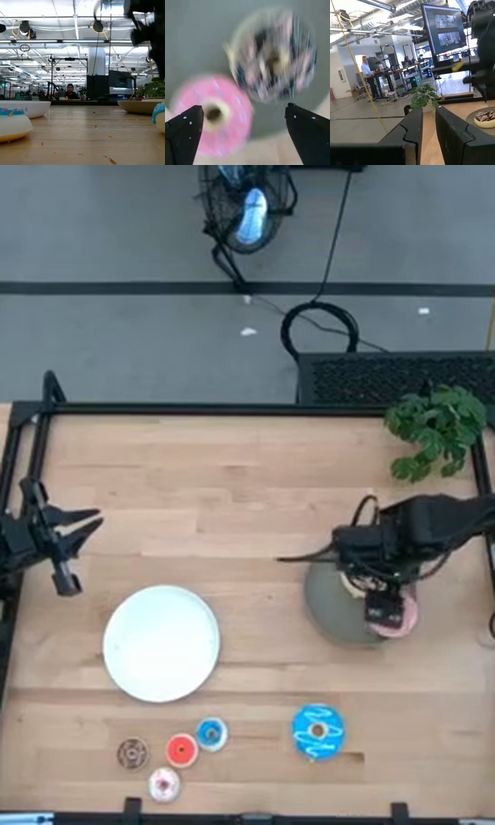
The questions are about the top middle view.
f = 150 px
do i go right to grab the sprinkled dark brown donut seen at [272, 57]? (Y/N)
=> Y
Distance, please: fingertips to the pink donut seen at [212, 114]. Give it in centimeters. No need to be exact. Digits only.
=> 6
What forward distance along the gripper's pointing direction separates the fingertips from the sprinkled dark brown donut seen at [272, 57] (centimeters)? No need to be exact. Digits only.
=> 5
